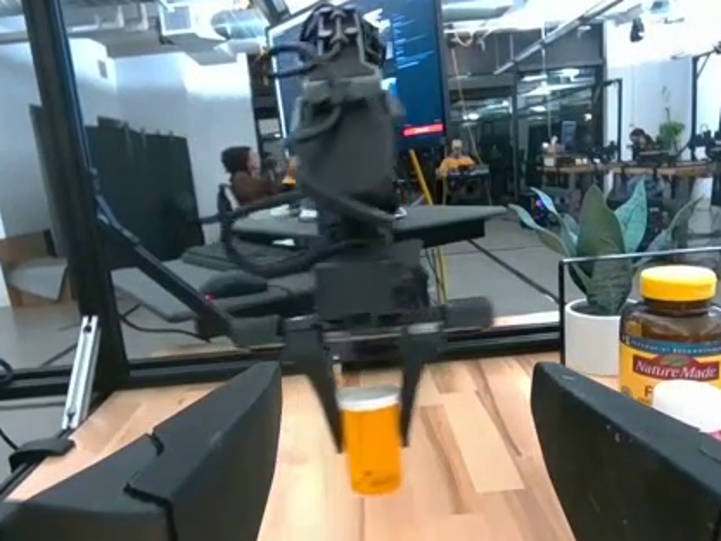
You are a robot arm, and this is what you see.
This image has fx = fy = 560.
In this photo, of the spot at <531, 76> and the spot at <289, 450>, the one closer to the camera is the spot at <289, 450>.
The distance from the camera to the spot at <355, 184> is 1.1 feet.
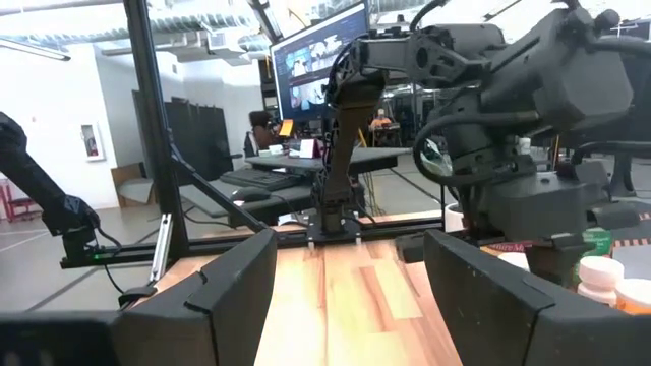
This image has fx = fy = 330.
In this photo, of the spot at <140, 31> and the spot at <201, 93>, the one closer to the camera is the spot at <140, 31>.
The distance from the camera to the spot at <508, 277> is 0.2 feet.
